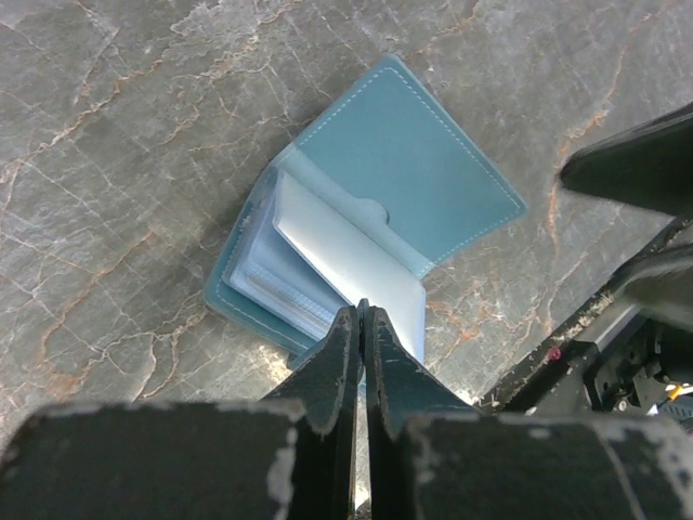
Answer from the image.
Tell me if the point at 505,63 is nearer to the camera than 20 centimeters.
No
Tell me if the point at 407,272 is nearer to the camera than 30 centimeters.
Yes
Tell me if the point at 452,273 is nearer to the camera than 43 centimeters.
Yes
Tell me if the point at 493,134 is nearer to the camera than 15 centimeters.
No
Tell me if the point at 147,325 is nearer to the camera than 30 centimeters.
Yes
